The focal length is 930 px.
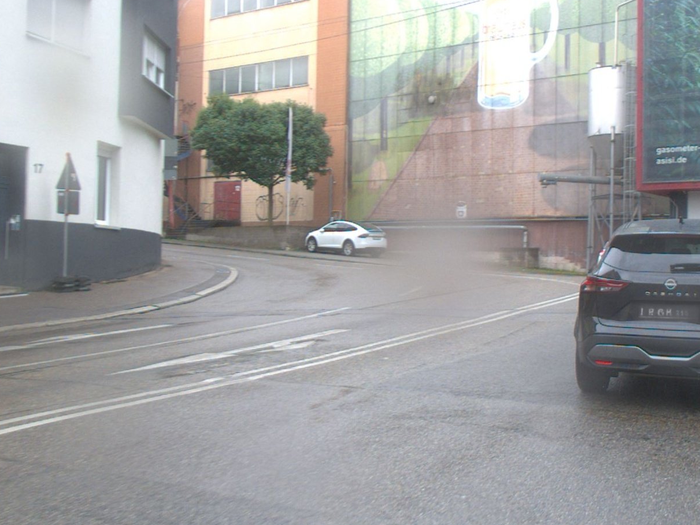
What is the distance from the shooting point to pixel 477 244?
50.2 m

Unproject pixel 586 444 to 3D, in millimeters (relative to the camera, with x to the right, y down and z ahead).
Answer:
(1968, 1438, 7699)

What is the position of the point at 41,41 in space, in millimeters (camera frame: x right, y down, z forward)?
(-6890, -4705, 21106)

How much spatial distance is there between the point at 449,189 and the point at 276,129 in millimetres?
10118

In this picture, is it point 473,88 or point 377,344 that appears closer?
point 377,344

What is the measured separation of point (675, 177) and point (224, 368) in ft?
92.7

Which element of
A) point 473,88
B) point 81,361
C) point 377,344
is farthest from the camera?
point 473,88

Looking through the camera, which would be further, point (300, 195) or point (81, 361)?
point (300, 195)

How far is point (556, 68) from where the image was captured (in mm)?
47511

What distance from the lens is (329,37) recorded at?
57.0 meters

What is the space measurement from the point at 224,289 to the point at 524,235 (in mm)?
27188

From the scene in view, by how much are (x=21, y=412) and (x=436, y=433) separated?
355cm

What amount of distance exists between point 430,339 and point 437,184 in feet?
131

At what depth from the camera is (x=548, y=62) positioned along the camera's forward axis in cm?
4789

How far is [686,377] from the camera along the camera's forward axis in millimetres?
7571

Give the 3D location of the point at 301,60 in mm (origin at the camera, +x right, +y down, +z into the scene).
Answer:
(-3023, -12022, 58336)

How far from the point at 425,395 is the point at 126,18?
60.0 feet

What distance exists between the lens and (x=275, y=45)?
59833 millimetres

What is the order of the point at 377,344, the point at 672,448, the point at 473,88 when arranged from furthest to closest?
the point at 473,88
the point at 377,344
the point at 672,448

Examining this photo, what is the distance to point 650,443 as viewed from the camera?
24.9ft

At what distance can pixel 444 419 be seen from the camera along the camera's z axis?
7.64 metres

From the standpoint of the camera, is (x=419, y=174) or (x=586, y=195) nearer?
(x=586, y=195)

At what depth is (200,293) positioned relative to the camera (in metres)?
22.3
